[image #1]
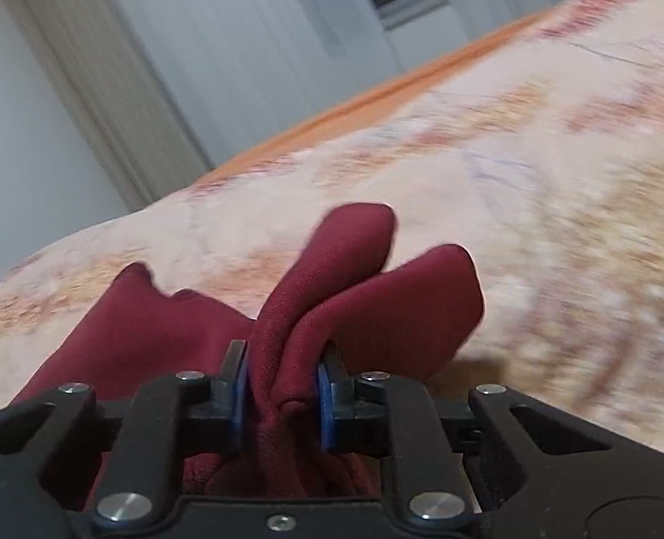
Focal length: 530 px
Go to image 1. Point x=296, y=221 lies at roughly 0.551 m from the camera.
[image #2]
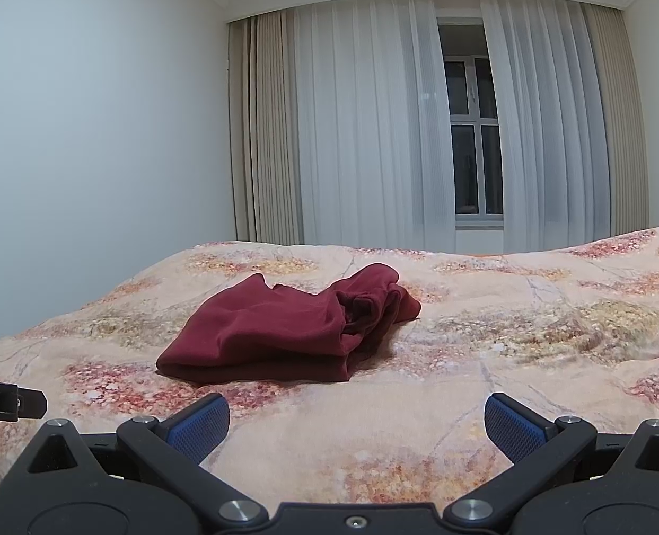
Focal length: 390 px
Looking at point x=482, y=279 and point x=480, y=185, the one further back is point x=480, y=185.
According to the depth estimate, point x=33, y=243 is 1.275 m from the camera.
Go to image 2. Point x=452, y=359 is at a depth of 0.376 m.
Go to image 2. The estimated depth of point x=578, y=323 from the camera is 0.402 m.
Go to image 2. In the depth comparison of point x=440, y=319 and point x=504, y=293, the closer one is point x=440, y=319.
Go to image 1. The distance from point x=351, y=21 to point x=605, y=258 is 2.409 m.
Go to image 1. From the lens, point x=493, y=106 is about 0.554 m away.
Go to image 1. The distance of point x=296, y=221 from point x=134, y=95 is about 2.372 m.
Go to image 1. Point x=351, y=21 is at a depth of 2.370 m.
